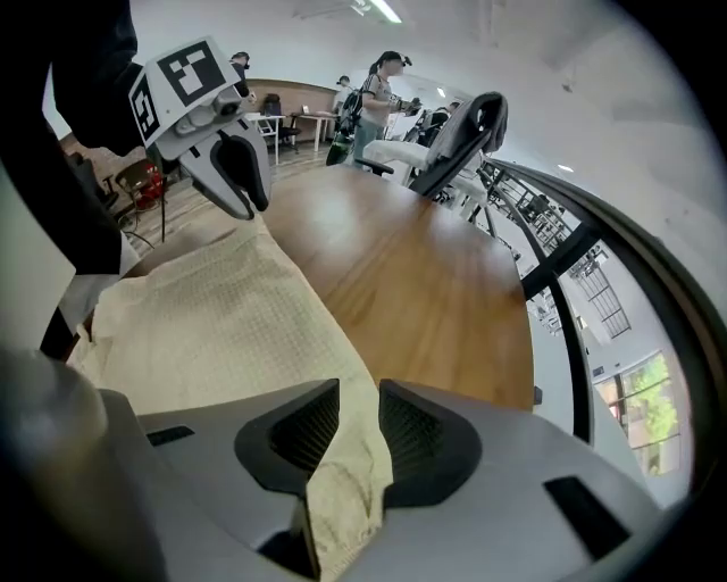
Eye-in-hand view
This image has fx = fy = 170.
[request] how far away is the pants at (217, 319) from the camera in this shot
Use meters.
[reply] roughly 0.147m
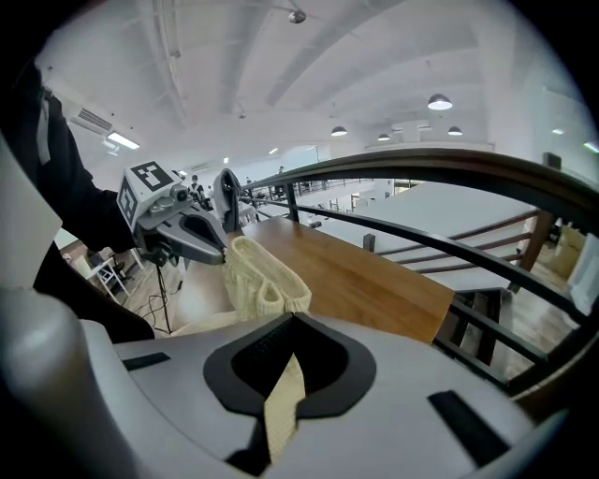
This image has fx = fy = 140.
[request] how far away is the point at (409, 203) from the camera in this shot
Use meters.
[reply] roughly 1.383m
